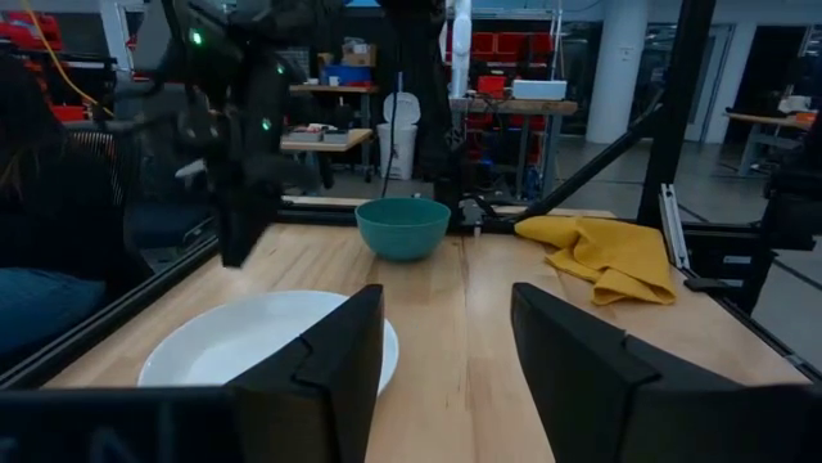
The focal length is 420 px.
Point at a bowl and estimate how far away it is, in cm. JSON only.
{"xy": [406, 233], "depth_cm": 61.6}
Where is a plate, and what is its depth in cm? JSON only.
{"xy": [244, 329], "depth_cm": 46.2}
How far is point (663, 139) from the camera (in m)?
0.727
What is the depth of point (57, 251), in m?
1.129
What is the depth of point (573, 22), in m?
4.634
